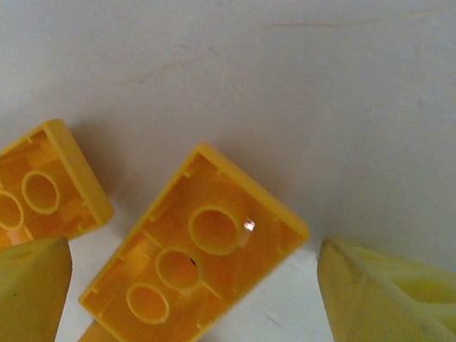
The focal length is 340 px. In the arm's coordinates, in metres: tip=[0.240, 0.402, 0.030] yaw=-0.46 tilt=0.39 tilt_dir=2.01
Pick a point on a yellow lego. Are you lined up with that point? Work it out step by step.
Yellow lego: at (214, 233)
Going straight down, the gripper lands at: (195, 255)
Error right in the image: about 0.007 m
Error up in the image: about 0.011 m
Image right, in the arm's axes = (cos(yaw), sin(yaw)) = (cos(-0.46), sin(-0.46)) = (0.896, -0.444)
Image up, in the arm's axes = (-sin(yaw), cos(yaw)) = (0.444, 0.896)
Move = error right * image right + error up * image up = 0.007 * (0.896, -0.444) + 0.011 * (0.444, 0.896) = (0.011, 0.007) m
Target = tip + move = (0.240, 0.402) + (0.011, 0.007) = (0.251, 0.409) m
Distance to move = sqrt(0.011^2 + 0.007^2) = 0.013 m
Lined up (within 0.02 m)? 0.013 < 0.02, so yes
